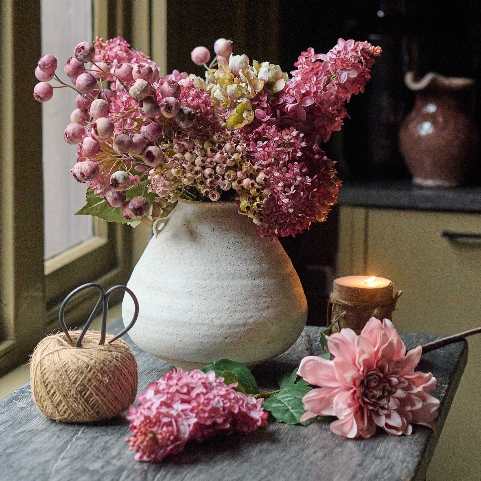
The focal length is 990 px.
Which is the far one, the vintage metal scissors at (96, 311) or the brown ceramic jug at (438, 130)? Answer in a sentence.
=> Looking at the vintage metal scissors at (96, 311) and the brown ceramic jug at (438, 130), the one further back is the brown ceramic jug.
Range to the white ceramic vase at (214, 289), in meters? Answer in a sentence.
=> The range from the camera to the white ceramic vase at (214, 289) is 1.175 meters.
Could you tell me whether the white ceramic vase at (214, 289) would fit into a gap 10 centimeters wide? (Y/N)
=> N
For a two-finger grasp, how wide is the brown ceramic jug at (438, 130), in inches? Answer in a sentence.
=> In reality, the brown ceramic jug at (438, 130) is 7.0 inches wide.
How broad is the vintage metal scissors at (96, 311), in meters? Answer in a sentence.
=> Measured across, the vintage metal scissors at (96, 311) comes to 0.090 meters.
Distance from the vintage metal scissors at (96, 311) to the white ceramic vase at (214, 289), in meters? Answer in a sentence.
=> From the white ceramic vase at (214, 289) to the vintage metal scissors at (96, 311) it is 0.150 meters.
